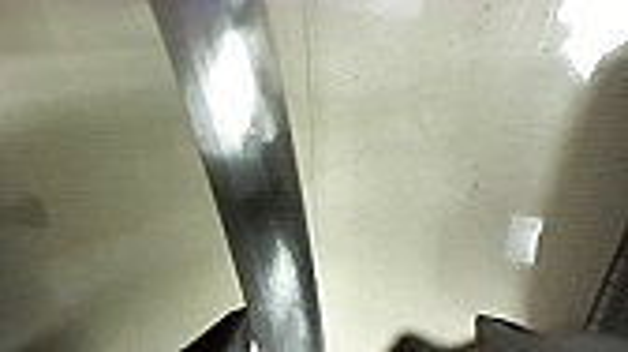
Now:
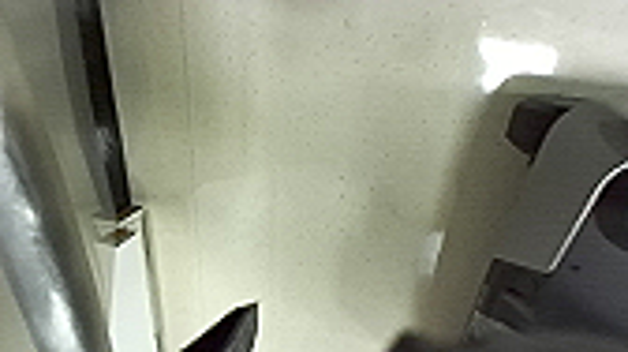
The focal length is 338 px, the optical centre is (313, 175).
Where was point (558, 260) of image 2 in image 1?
out of view
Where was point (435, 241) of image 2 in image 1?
[536, 224]
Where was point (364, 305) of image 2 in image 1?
[460, 290]
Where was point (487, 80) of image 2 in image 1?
[592, 57]
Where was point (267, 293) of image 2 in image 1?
[359, 281]
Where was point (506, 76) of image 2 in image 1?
[614, 51]
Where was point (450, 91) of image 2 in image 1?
[550, 73]
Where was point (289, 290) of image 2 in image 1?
[382, 277]
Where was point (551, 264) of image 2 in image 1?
out of view
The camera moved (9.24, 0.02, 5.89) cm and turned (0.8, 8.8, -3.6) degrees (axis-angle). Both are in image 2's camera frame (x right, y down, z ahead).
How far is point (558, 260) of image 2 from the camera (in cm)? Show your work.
Same point in image 1: out of view, so can't triangulate
Depth by eye ≈ 36.1 cm
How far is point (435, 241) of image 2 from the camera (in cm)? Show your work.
Same point in image 1: (536, 224)
Lens distortion: small
With the camera's turn undone = (536, 224) rotated by (-0.8, -8.8, 3.6) degrees = (465, 236)
Disparity in x = 465 − 435 = 30 px
Pixels from centre = 465 − 313 = 152 px
Depth = (focal length × move right − pixels from centre × move ahead) ÷ disparity = (338 × 9.24 − 152 × 5.89) ÷ 30 = (3123.12 − 895.28) ÷ 30 = 2227.84 ÷ 30 = 74.3 cm
